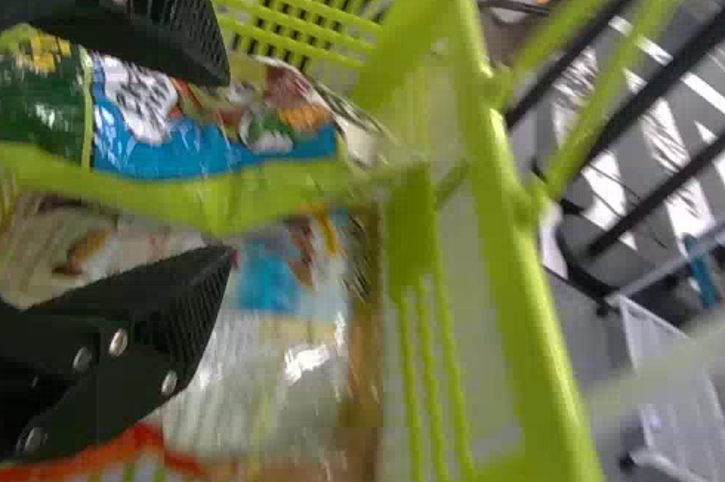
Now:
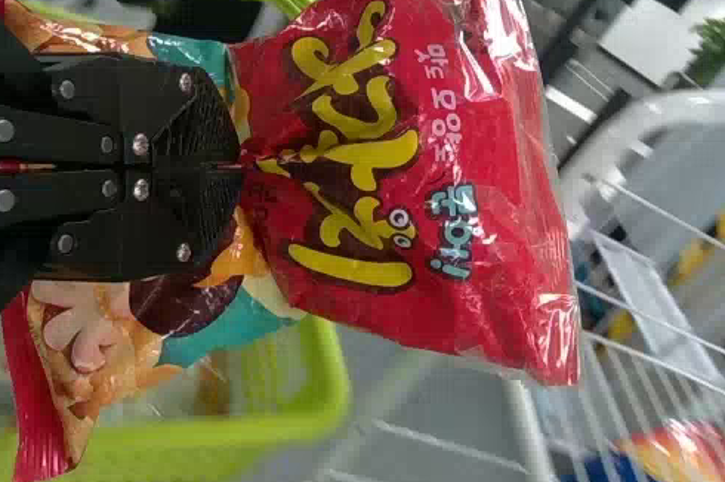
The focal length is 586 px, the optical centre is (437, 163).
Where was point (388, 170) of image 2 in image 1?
out of view
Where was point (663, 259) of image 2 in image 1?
out of view
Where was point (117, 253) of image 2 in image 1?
on the gripper
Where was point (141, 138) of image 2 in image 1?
moved
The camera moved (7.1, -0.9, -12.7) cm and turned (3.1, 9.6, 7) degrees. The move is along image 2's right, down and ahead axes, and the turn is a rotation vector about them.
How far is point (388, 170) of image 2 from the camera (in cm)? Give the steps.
Same point in image 1: out of view, so can't triangulate
Depth ≈ 15.3 cm
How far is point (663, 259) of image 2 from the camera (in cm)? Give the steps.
Same point in image 1: out of view, so can't triangulate
Depth ≈ 205.1 cm
